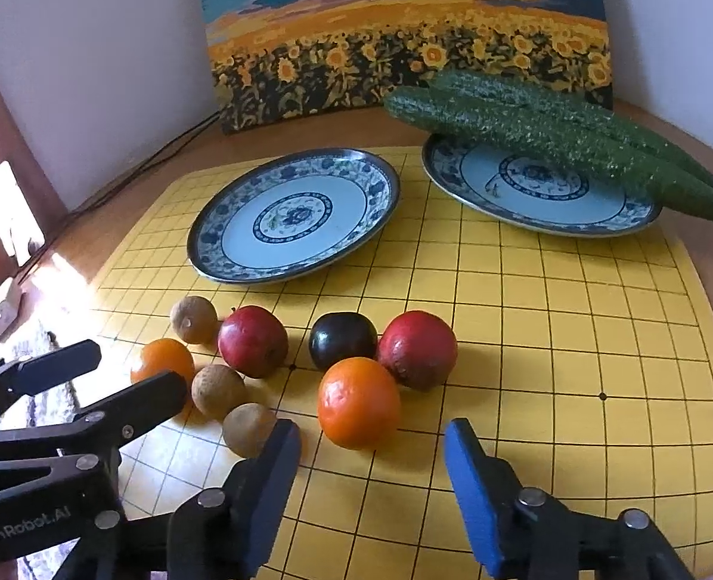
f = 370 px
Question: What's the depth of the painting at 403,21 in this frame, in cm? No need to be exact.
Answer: Looks like 33 cm.

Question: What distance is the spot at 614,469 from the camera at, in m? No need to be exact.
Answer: That's 0.10 m.

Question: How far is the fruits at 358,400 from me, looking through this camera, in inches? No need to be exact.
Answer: Its depth is about 5 in.

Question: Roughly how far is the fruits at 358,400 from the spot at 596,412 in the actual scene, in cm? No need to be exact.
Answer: ~10 cm

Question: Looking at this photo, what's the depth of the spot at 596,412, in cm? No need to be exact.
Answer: 12 cm, roughly.

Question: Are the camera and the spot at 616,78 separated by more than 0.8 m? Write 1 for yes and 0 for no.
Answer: 0

